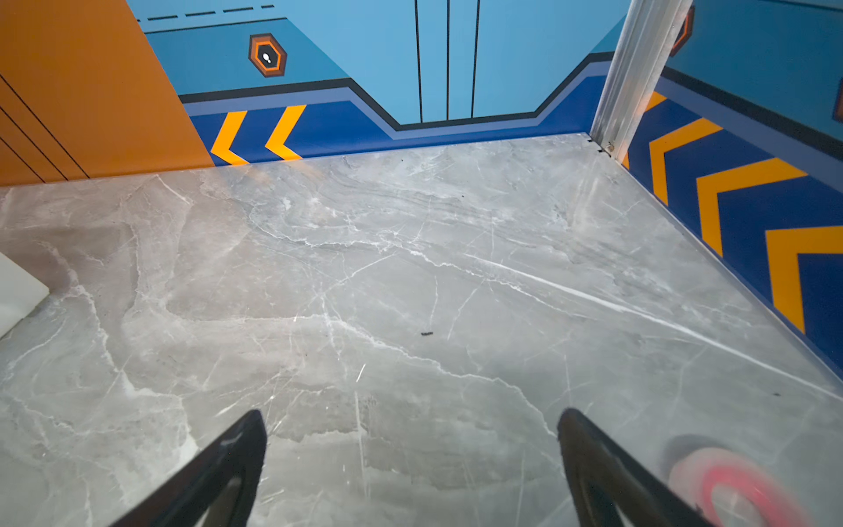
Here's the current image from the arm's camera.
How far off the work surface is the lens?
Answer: 18.6 centimetres
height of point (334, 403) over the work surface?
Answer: 0.0 centimetres
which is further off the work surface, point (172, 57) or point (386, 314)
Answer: point (172, 57)
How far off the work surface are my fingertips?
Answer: 8.4 centimetres
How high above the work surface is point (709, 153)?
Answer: 2.2 centimetres
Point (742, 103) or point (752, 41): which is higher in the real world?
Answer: point (752, 41)
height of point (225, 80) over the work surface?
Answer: 8.8 centimetres
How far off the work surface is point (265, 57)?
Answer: 10.7 centimetres
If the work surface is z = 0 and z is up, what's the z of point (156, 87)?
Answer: 8.9 centimetres
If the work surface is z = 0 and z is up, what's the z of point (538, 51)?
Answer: 8.4 centimetres
